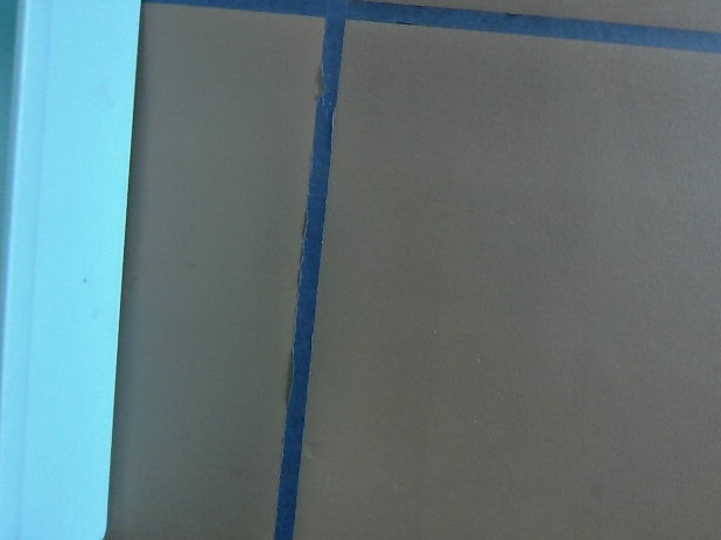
please estimate depth for the spot at column 517, row 507
Answer in millimetres. Digits only. Answer: 293
Depth of the spot at column 555, row 237 from the viewer in millimetres? Digits only. Answer: 287
Along the optical axis, what's the offset from the spot at column 35, row 260 to the spot at column 665, row 458 in millimetres? Digits only. Answer: 101
